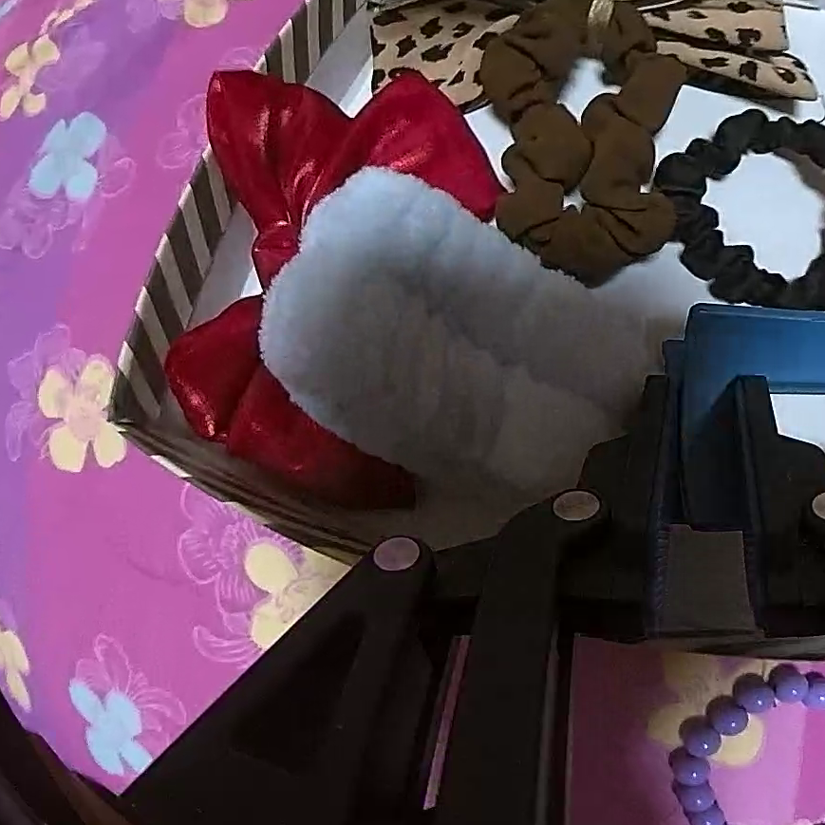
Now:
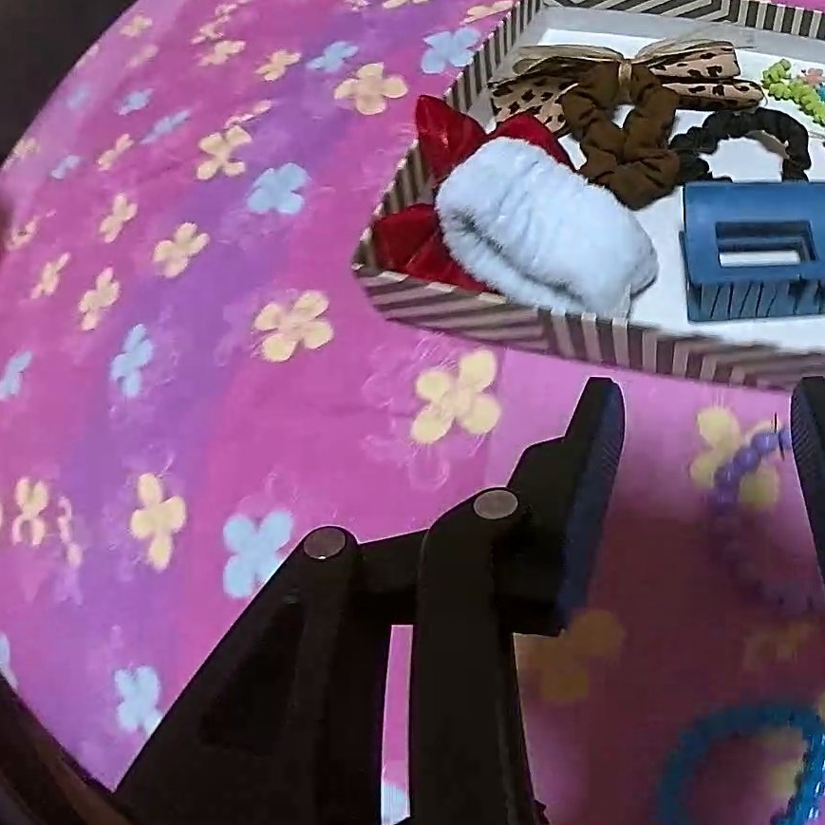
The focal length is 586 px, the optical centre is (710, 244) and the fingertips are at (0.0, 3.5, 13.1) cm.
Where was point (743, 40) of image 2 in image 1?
out of view
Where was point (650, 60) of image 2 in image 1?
out of view
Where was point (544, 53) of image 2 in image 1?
out of view
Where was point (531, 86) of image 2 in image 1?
[438, 13]
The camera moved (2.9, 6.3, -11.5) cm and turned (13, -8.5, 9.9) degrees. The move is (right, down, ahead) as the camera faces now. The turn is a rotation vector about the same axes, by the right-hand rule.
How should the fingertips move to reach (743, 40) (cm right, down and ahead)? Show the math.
Same point in image 1: out of view, so can't triangulate
Depth by eye ≈ 34.5 cm
Right of the camera ≈ 2.1 cm
Down from the camera ≈ -12.6 cm
From the fingertips = (right, down, depth) − fingertips = (2.1, -12.6, 34.5) − (0.0, 3.5, 13.1) = (2.1, -16.1, 21.4) cm
Between the fingers? no
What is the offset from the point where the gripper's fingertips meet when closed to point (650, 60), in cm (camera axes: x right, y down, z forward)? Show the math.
Same point in image 1: out of view, so can't triangulate
Depth by eye ≈ 29.4 cm
Right of the camera ≈ -3.1 cm
Down from the camera ≈ -9.6 cm
From the fingertips = (right, down, depth) − fingertips = (-3.1, -9.6, 29.4) − (0.0, 3.5, 13.1) = (-3.1, -13.1, 16.3) cm
Between the fingers? no
